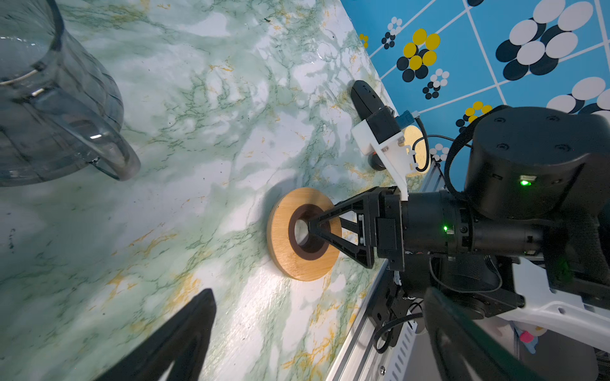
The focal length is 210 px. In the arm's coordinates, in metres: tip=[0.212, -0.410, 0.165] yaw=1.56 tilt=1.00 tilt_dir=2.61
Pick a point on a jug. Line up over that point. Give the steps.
Jug: pixel (81, 126)
Spot straight below the gripper: (220, 278)
Error right in the picture ~ -0.102 m
Error up in the picture ~ 0.078 m
Picture right, in the arm's axes = (cos(yaw), sin(yaw)) = (cos(1.56), sin(1.56)) = (0.011, 1.000)
Picture up, in the arm's axes = (-sin(yaw), cos(yaw)) = (-1.000, 0.011)
Move = error right * picture right + error up * picture up = -0.102 * (0.011, 1.000) + 0.078 * (-1.000, 0.011) = (-0.079, -0.101) m
Target = tip + move = (0.212, -0.410) + (-0.079, -0.101) = (0.133, -0.511) m
Distance to move = sqrt((-0.079)**2 + (-0.101)**2) = 0.128 m
Already lined up (within 0.02 m)? 0.128 >= 0.02, so no
